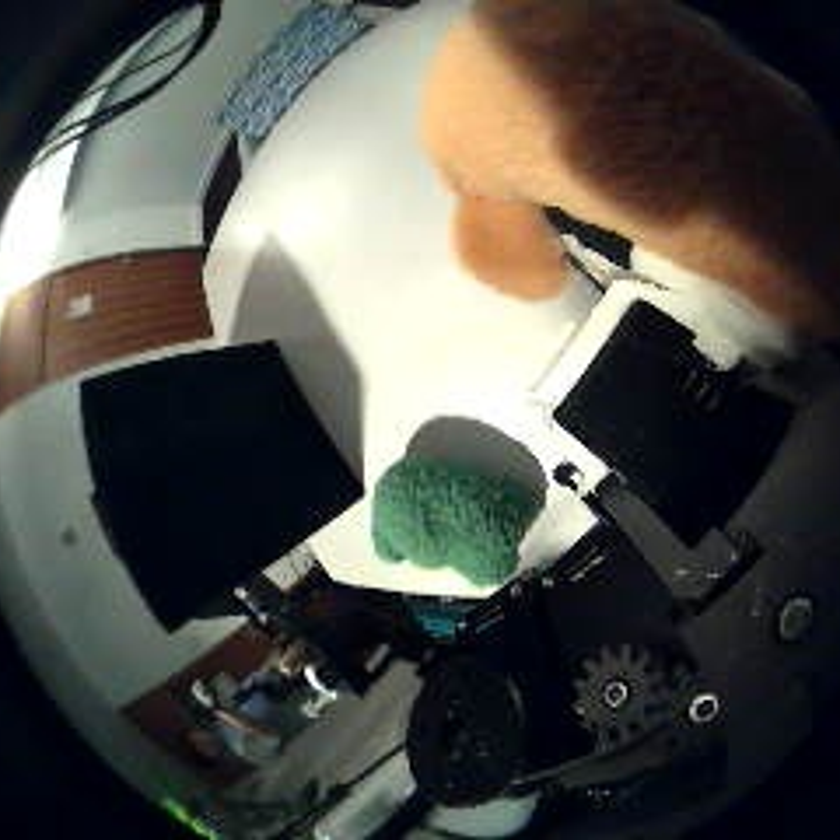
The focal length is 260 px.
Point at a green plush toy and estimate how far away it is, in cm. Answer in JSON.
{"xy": [456, 516], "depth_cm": 18.0}
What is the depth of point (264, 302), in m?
0.341
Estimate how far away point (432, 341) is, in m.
0.230
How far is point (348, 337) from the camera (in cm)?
27.6
